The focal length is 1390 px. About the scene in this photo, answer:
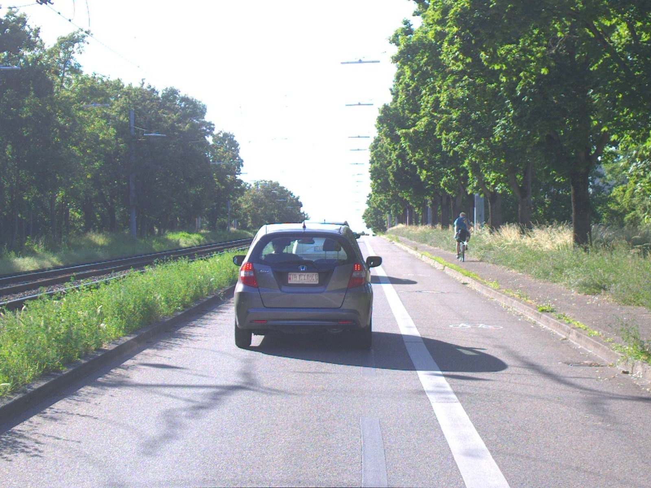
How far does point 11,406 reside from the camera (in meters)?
10.7

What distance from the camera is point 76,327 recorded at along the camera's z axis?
1456 centimetres

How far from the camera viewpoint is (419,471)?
28.9 ft

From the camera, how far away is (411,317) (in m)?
22.4

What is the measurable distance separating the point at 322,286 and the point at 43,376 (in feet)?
14.9

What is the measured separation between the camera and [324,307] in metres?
15.8

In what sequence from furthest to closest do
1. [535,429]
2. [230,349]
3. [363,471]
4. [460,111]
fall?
[460,111] → [230,349] → [535,429] → [363,471]

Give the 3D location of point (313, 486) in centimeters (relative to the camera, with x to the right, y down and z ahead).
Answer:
(-7, 141, 815)

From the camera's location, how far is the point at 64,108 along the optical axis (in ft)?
239

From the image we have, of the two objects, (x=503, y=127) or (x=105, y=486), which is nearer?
(x=105, y=486)

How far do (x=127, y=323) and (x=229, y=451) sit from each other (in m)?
7.87

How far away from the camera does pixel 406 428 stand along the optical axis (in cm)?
1052

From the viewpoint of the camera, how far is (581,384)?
44.4 feet

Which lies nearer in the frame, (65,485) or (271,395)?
(65,485)

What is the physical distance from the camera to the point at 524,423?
10797 millimetres

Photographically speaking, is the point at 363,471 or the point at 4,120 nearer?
the point at 363,471

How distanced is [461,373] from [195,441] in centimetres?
521

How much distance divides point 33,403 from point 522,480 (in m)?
4.38

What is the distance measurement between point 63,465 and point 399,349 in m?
8.80

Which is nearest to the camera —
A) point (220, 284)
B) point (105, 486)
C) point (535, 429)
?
point (105, 486)

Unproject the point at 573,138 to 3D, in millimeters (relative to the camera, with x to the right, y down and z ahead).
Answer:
(6666, -2812, 37569)

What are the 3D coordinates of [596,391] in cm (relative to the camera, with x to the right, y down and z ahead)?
(251, 136, 1295)

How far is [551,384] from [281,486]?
19.6ft
